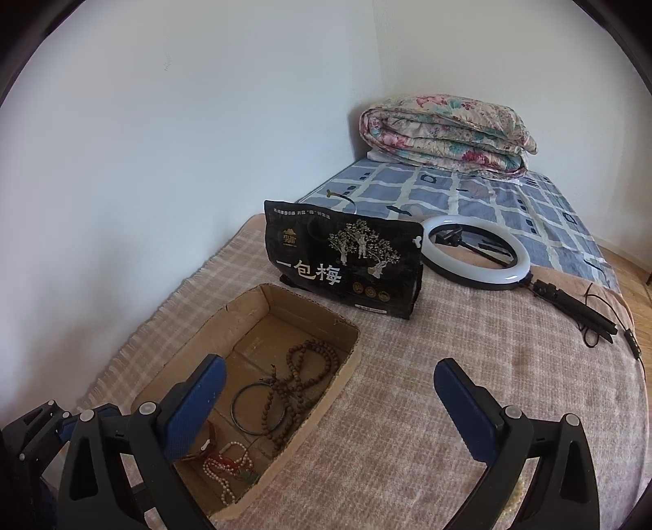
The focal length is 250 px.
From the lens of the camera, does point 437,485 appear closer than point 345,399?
Yes

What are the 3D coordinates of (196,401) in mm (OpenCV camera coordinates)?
(-50, 45, 78)

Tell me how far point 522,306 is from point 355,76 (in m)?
1.092

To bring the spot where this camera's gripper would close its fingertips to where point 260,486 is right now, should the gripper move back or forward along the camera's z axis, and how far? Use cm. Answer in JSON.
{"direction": "forward", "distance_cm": 3.7}

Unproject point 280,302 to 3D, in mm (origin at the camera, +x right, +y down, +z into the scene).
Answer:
(-65, 26, 337)

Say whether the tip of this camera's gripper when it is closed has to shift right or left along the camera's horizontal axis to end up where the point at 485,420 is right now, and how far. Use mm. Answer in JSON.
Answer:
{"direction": "right", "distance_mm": 51}

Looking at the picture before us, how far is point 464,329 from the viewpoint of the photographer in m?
0.307

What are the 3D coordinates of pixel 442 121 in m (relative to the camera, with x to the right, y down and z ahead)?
(0.432, -0.611, 0.732)

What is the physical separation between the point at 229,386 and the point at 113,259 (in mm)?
295

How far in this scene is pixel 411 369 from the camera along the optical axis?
27.7cm

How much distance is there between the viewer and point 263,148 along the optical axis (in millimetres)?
553

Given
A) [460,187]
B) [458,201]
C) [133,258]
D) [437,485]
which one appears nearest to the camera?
[437,485]

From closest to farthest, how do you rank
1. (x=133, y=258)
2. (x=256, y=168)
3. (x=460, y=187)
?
(x=133, y=258), (x=256, y=168), (x=460, y=187)

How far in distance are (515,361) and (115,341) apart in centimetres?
64.8

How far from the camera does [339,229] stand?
0.308 m

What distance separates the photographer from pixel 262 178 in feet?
1.919

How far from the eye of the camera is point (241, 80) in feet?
1.346

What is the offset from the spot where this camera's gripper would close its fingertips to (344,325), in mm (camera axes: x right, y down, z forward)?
(17, 9, 140)

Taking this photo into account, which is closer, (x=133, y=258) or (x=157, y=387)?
(x=157, y=387)

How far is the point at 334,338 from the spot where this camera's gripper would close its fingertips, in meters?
0.175

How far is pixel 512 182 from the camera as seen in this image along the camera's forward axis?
29.85 inches

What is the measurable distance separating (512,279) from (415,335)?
207mm

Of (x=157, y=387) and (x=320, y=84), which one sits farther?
(x=320, y=84)

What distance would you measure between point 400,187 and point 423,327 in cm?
55.4

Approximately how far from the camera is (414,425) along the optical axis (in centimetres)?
22.6

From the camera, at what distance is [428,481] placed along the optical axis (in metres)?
0.176

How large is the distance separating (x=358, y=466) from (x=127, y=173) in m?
0.523
